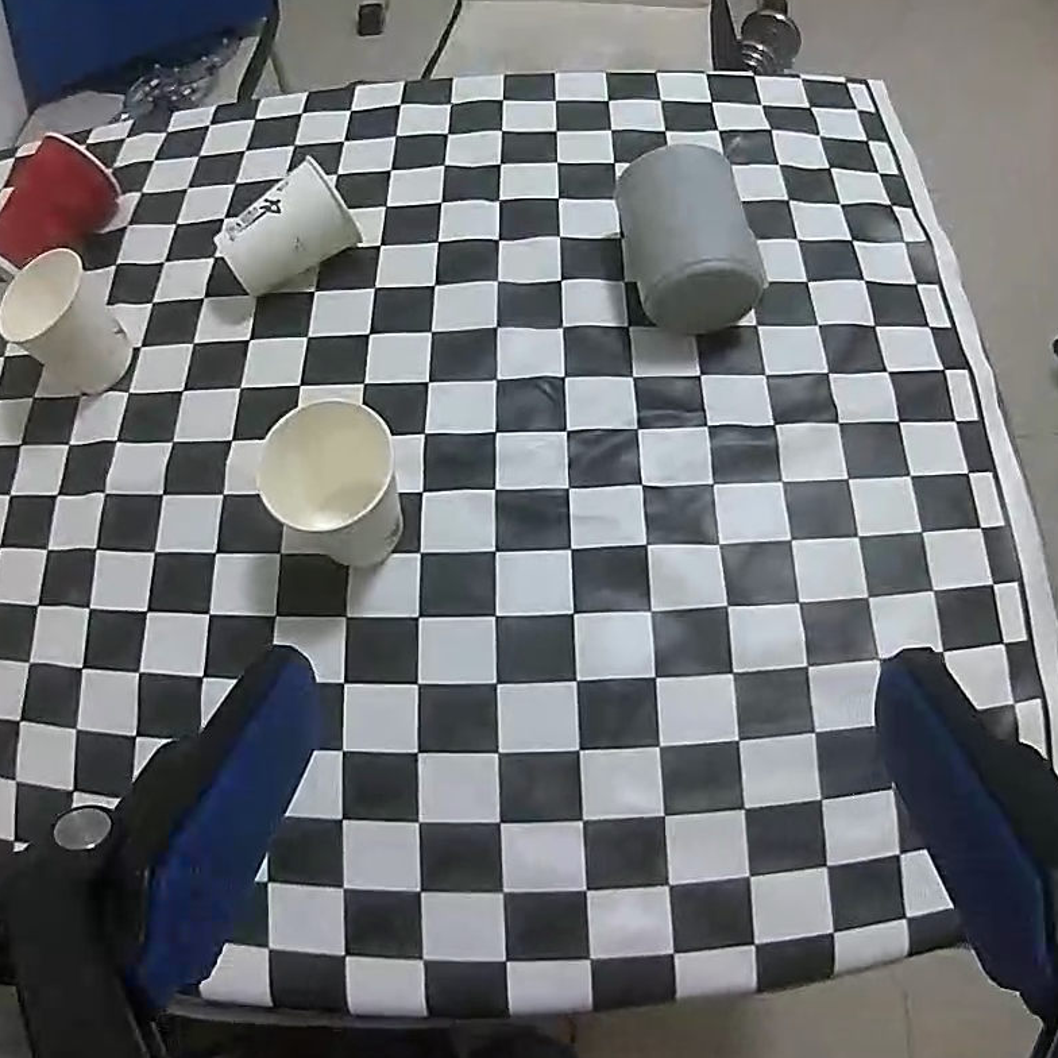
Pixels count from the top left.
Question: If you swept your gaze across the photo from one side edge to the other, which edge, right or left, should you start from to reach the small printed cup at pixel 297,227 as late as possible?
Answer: right

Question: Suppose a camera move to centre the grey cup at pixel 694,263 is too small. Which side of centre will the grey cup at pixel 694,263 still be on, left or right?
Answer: right

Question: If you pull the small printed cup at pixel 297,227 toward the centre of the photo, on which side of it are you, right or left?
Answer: right

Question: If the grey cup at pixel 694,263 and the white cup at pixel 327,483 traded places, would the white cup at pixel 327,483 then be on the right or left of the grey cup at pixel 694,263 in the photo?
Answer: right

